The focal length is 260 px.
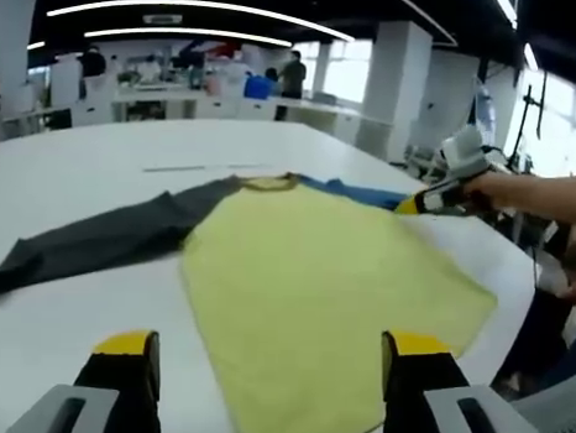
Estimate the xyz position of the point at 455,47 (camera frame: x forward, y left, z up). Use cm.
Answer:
(331.4, -312.6, 308.2)

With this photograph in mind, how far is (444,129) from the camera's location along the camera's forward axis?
12.594 ft

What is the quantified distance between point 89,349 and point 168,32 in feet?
22.042

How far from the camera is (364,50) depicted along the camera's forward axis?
14.454 feet

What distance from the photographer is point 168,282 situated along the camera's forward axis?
233 mm

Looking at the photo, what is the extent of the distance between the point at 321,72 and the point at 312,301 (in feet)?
20.391

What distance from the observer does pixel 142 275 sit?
9.14 inches

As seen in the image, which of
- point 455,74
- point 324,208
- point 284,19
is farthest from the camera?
point 284,19

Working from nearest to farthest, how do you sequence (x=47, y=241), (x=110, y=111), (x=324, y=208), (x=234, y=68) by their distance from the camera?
(x=47, y=241) < (x=324, y=208) < (x=110, y=111) < (x=234, y=68)

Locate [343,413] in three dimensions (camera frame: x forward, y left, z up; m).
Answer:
(0.148, -0.043, -0.142)

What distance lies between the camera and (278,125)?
1.104 metres

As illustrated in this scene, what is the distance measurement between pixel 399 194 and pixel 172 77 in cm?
565.7

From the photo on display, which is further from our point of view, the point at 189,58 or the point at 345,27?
the point at 189,58

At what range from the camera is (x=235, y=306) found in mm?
226

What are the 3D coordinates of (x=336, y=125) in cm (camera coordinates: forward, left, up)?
(295.7, -58.9, 107.6)

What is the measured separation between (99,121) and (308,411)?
243.0 cm

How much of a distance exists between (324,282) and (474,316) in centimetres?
20.7

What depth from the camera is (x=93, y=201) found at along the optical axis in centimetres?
33.5

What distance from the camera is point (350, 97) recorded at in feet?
15.755

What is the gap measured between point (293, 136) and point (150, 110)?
170.25 inches

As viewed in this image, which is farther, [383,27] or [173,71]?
[173,71]

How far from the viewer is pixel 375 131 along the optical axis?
387.5cm

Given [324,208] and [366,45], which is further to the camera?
[366,45]
